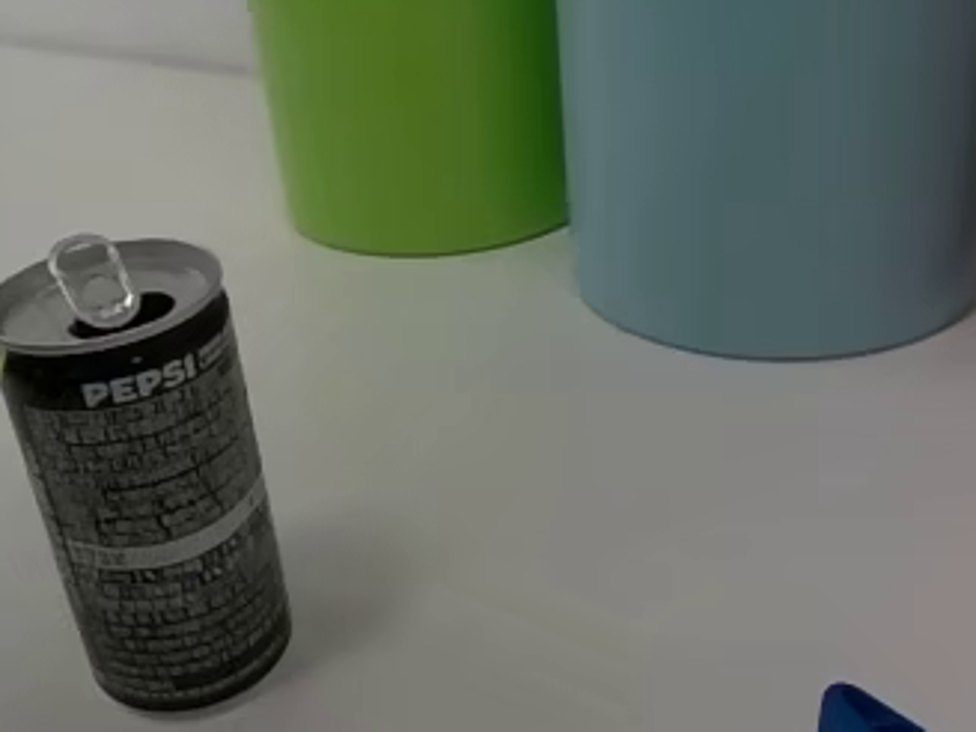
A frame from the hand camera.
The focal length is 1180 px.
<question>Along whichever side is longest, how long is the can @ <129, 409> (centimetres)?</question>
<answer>Taking its longest dimension, the can @ <129, 409> measures about 11.4cm.</answer>
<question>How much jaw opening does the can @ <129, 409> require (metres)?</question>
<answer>Edge to edge, the can @ <129, 409> spans 0.050m.</answer>
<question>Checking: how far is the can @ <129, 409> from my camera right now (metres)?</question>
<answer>The can @ <129, 409> is at a depth of 0.238m.</answer>
